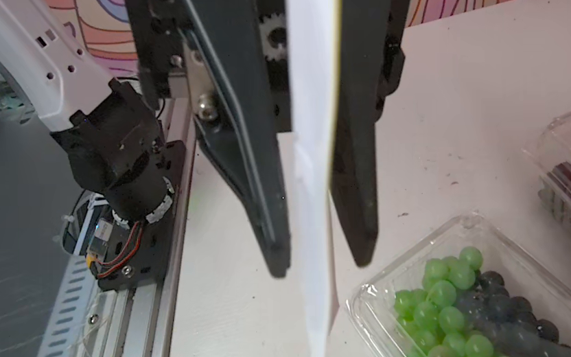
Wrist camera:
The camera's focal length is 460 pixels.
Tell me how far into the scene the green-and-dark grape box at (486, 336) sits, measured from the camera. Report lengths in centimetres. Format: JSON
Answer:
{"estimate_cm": 31.6}
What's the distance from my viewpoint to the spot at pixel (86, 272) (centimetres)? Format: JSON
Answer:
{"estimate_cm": 51.6}
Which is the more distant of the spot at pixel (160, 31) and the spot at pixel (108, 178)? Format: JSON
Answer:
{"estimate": "spot at pixel (108, 178)"}
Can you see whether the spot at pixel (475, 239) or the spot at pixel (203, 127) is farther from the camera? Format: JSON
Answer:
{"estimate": "spot at pixel (475, 239)"}
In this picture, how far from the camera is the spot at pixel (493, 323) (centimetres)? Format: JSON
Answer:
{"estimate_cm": 31.9}
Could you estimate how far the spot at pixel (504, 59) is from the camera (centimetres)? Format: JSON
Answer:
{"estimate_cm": 57.5}
